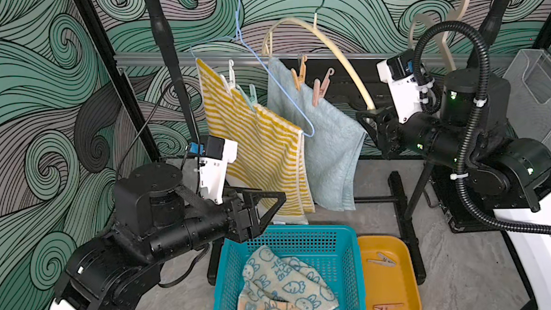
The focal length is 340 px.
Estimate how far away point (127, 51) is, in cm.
97.1
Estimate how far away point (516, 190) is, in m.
0.38
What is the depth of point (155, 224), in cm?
38.2
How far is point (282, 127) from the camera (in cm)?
62.9
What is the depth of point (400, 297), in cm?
89.2
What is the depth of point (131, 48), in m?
0.97
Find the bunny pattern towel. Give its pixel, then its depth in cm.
(275, 285), 88.0 cm
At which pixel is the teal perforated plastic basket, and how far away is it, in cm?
(333, 251), 97.0 cm
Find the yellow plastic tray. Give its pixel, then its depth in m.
(392, 292), 0.903 m
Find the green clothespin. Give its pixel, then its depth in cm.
(253, 98), 67.0 cm
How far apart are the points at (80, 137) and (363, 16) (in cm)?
80.0
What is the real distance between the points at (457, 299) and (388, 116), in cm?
63.8
